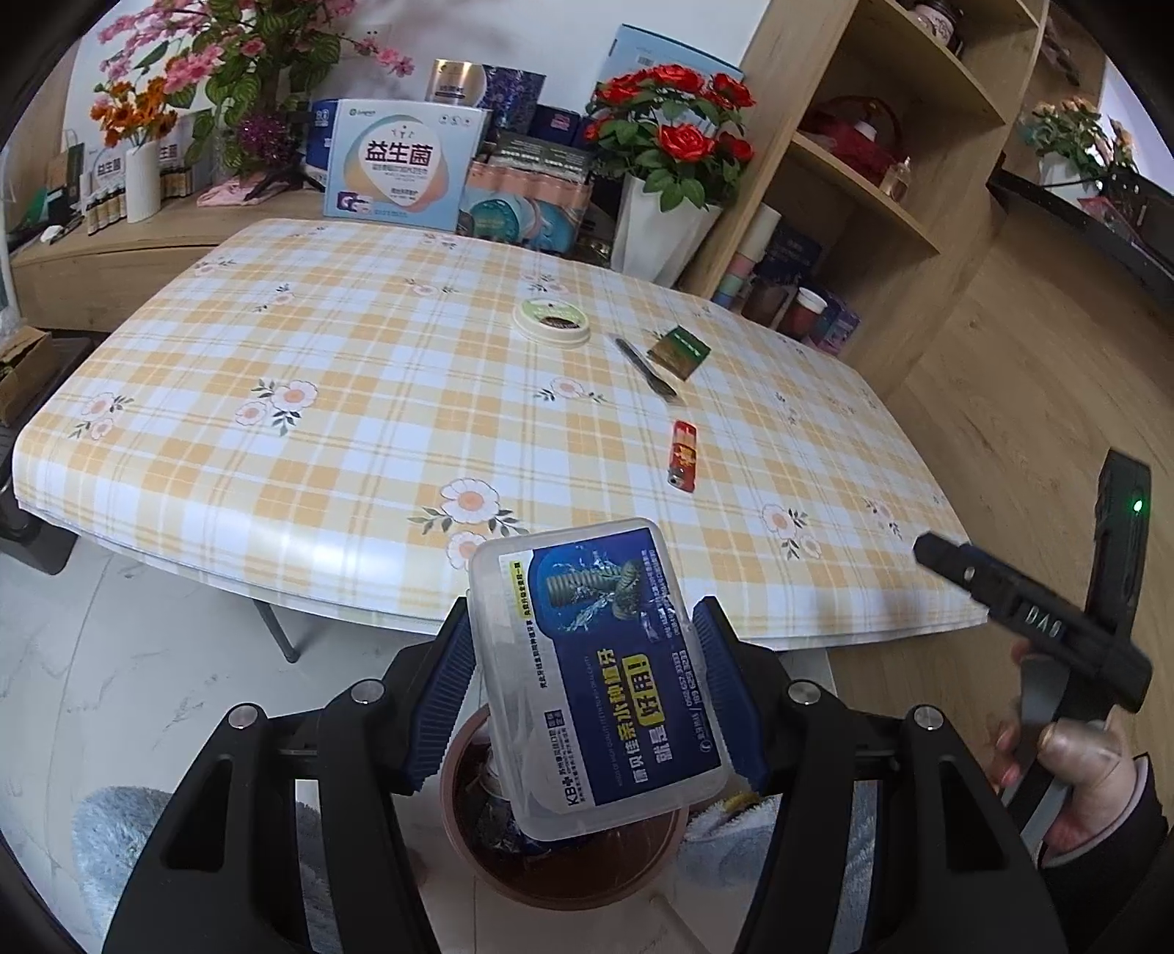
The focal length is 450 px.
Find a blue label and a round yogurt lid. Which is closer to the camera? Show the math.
Blue label: at (601, 597), depth ≈ 11.0 cm
Round yogurt lid: at (556, 323), depth ≈ 45.3 cm
Compare the depths: 11.0 < 45.3
Closer: blue label
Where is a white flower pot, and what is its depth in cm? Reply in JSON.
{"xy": [654, 246], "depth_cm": 67.7}
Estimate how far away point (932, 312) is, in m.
0.695
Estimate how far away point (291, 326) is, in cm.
35.1
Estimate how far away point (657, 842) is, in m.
0.372
